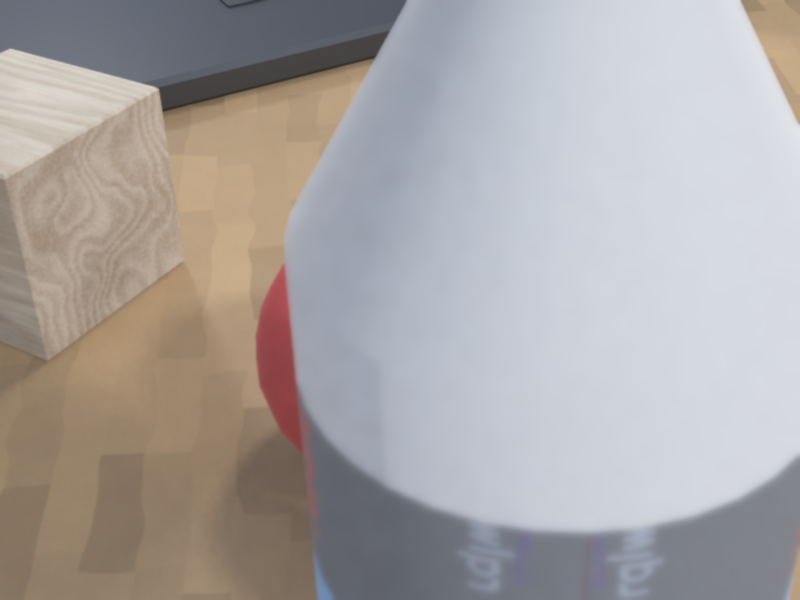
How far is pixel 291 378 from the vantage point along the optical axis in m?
0.25

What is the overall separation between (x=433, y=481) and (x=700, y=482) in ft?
0.09

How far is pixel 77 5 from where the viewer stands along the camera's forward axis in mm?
481

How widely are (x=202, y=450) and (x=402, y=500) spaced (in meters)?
0.16

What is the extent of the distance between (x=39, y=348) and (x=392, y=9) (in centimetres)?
21.0

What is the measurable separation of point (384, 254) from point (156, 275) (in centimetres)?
23.0

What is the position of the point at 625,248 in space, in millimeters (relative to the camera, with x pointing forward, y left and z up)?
(117, -21, 5)

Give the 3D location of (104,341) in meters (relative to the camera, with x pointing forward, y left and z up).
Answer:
(0.325, 0.075, -0.011)

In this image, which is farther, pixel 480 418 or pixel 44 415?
pixel 44 415

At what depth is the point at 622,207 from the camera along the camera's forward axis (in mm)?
117

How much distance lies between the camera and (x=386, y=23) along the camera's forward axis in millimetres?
457

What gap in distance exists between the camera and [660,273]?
0.12 m

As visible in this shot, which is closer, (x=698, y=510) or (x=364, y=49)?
(x=698, y=510)

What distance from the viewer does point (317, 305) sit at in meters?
0.13

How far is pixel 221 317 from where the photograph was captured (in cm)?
33.2

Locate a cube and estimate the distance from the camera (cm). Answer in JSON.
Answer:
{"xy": [78, 199], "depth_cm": 31.1}

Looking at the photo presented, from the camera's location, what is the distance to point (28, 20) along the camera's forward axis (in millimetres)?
471
